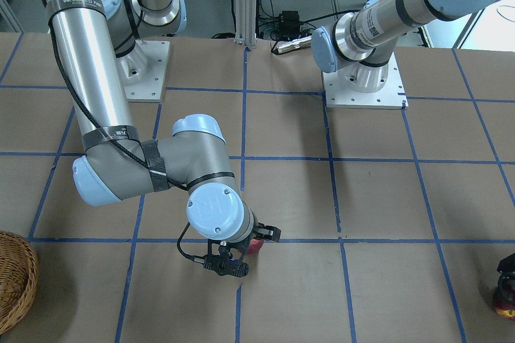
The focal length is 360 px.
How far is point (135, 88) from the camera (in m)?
1.06
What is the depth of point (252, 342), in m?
0.74
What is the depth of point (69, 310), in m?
0.76
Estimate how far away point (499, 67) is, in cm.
120.4
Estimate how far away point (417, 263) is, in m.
0.84
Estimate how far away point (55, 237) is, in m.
0.83
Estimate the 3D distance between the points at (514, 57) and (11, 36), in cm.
167.1
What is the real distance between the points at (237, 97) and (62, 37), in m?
0.60
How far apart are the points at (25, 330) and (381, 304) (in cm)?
75.1
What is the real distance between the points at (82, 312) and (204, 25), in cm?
199.6
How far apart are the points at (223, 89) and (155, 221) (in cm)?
46.3
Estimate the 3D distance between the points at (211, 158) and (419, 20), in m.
0.48
